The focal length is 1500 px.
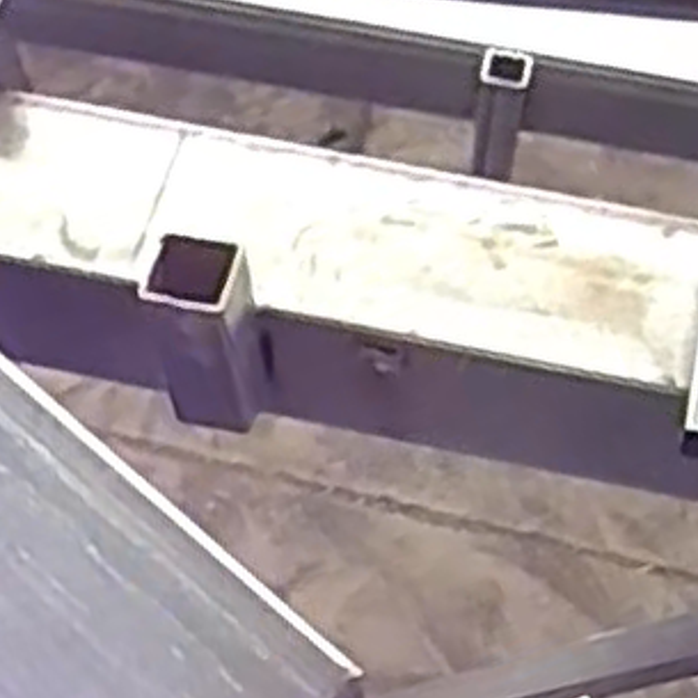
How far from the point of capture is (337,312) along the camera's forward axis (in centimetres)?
55.6

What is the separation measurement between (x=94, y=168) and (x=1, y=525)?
0.203 m

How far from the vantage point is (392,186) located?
58.3cm

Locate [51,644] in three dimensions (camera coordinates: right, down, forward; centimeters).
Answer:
(-8.1, 8.0, 40.8)

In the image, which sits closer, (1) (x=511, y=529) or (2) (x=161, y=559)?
(2) (x=161, y=559)

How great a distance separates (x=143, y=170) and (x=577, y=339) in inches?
7.05

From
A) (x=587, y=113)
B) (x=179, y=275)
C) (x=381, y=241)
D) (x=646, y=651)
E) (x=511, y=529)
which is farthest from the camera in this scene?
(x=511, y=529)

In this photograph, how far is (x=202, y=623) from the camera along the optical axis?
0.407 meters

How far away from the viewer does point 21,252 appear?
0.574 m

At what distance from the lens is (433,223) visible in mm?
573

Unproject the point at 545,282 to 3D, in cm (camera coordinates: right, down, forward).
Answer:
(7.4, -2.5, 56.0)

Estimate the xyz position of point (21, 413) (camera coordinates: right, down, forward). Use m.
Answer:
(-0.096, 0.019, 0.447)

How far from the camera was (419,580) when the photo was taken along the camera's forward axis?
1293 millimetres

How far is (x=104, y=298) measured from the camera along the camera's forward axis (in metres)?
0.571

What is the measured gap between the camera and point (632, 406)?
0.553 m

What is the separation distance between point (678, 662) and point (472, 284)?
18.70 inches

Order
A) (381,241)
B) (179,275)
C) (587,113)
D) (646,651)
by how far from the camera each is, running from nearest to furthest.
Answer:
(179,275)
(381,241)
(587,113)
(646,651)

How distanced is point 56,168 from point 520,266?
0.184 meters

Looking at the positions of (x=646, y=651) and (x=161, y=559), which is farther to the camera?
(x=646, y=651)

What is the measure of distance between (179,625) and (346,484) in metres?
0.926

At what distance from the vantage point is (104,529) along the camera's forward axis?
42.3 centimetres

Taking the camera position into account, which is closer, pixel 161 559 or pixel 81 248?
pixel 161 559

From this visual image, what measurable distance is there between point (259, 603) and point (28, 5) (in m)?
0.391
